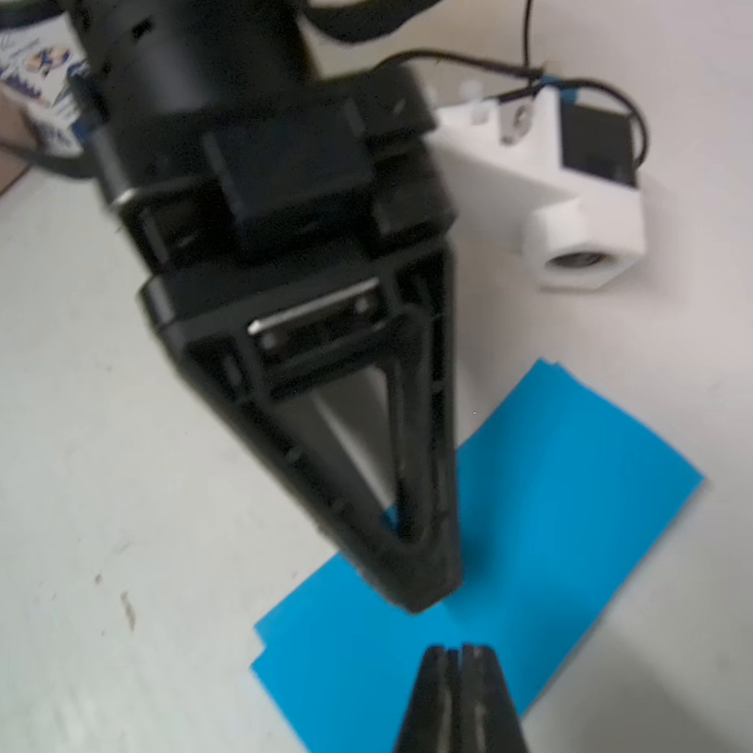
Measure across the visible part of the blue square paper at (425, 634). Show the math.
True size ≈ 12.5 cm
Endpoints: (305, 746), (648, 429)
Apparent size = sqrt((648 - 305)^2 + (746 - 429)^2) = 467 px
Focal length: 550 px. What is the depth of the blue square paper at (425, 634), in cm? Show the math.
Distance from the camera = focal length * true size / apparent size = 550 * 12.5 / 467 = 14.7 cm
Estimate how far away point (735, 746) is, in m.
0.132
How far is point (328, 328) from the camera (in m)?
0.121
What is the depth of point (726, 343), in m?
0.190
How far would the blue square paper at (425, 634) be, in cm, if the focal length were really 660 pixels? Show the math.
Distance from the camera = focal length * true size / apparent size = 660 * 12.5 / 467 = 17.7 cm
